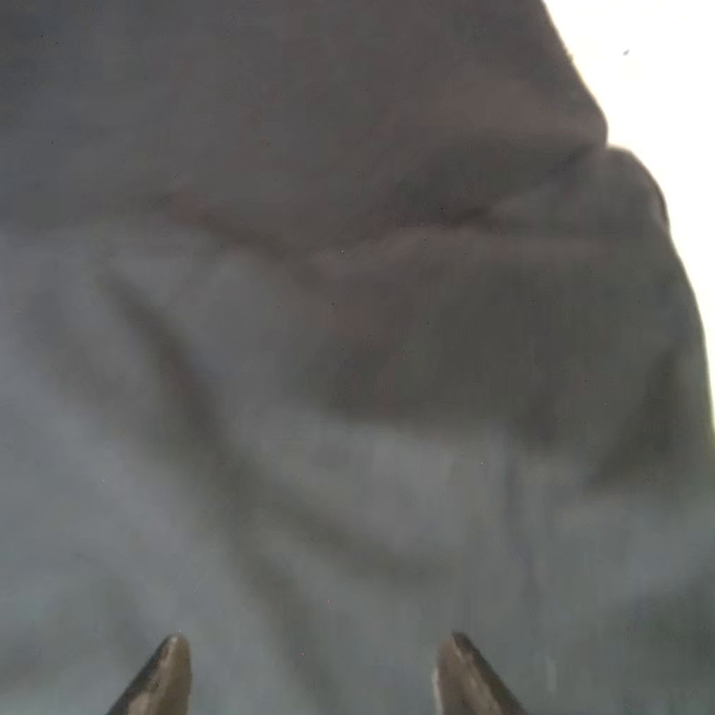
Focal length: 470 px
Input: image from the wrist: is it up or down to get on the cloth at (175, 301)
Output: up
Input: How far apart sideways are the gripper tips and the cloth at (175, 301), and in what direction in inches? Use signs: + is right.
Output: -1.5
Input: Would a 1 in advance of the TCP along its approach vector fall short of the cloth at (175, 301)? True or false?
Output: true
